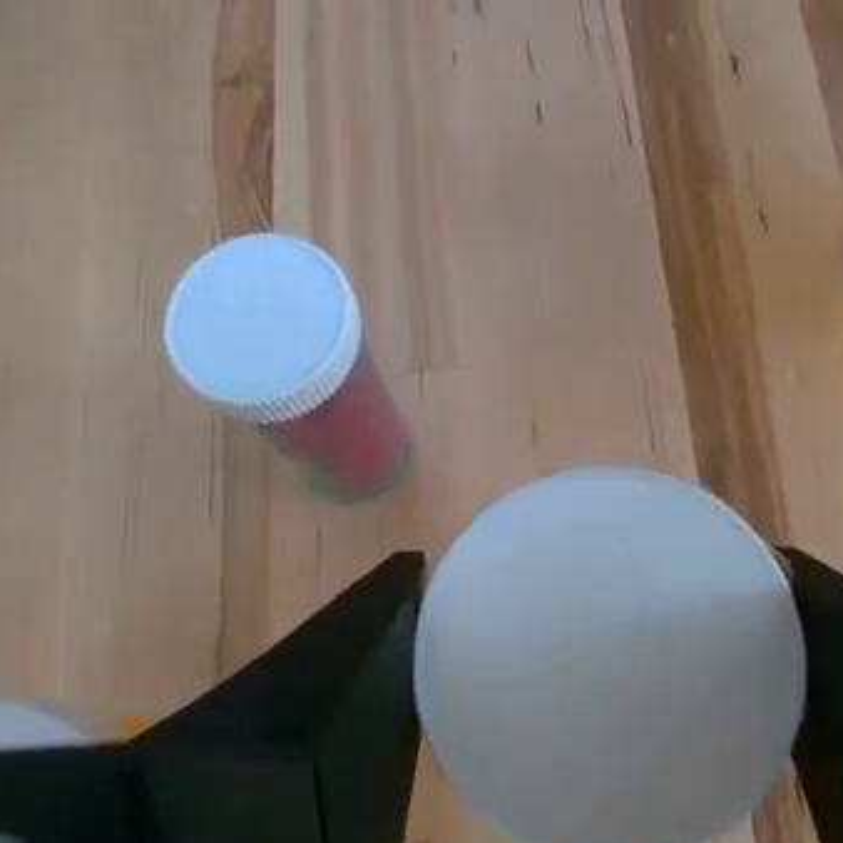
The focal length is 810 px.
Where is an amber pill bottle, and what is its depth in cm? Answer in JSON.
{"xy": [612, 667], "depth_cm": 8.8}
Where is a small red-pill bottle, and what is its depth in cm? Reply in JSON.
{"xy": [274, 349], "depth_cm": 11.0}
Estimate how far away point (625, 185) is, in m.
0.186
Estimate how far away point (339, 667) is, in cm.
7.3
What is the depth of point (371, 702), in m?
0.077
